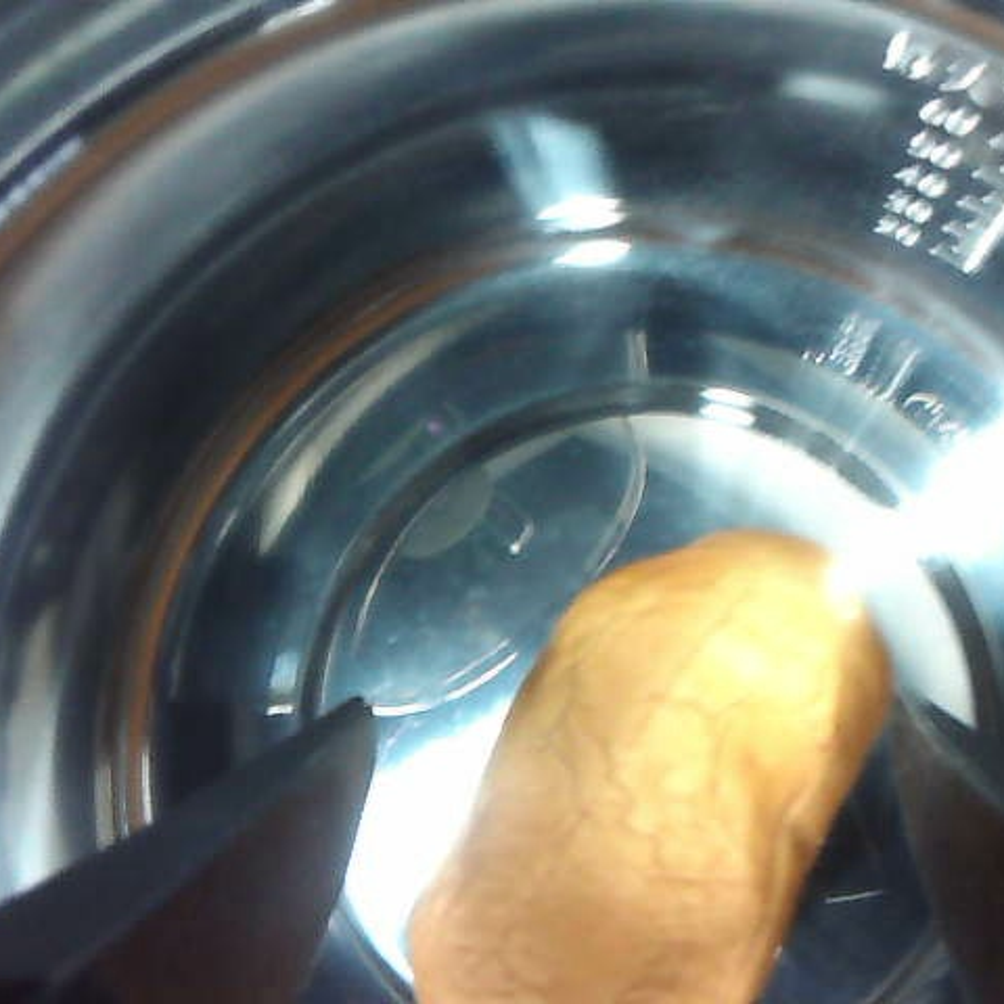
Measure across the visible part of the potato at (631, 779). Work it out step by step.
True size ≈ 4.3 cm
Endpoints: (506, 723), (813, 862)
Apparent size = sqrt((813 - 506)^2 + (862 - 723)^2) = 337 px
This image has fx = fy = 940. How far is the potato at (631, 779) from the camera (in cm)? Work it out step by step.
Distance from the camera = focal length * true size / apparent size = 940 * 4.3 / 337 = 12.0 cm
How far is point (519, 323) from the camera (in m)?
0.181
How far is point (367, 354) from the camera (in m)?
0.179
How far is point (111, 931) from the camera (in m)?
0.072
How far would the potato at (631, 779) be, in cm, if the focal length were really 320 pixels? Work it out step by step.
Distance from the camera = focal length * true size / apparent size = 320 * 4.3 / 337 = 4.1 cm
